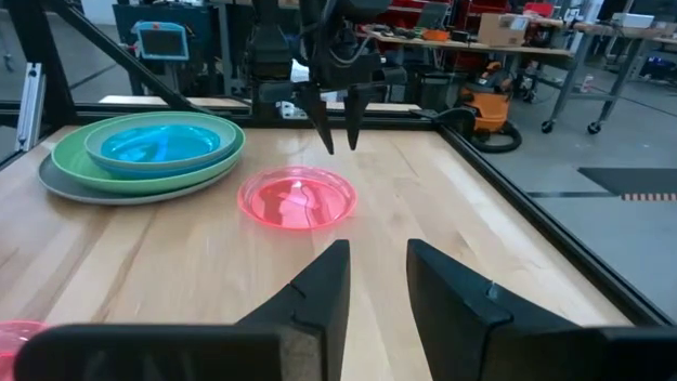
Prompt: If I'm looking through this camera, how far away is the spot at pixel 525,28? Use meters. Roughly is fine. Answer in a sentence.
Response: The spot at pixel 525,28 is at a depth of 3.12 meters.

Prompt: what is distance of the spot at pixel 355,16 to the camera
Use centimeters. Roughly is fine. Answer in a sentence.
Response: From the viewpoint of this photo, the spot at pixel 355,16 is 36 centimeters away.

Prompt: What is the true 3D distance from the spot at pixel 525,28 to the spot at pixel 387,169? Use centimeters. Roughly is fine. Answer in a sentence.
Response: The vector from the spot at pixel 525,28 to the spot at pixel 387,169 has a length of 331 centimeters.

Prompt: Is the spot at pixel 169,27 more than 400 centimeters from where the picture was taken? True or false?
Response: False.

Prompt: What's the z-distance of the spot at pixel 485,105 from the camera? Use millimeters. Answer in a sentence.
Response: The range from the camera to the spot at pixel 485,105 is 3070 millimeters.

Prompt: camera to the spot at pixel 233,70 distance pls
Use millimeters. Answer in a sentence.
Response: The distance from the camera to the spot at pixel 233,70 is 2839 millimeters.

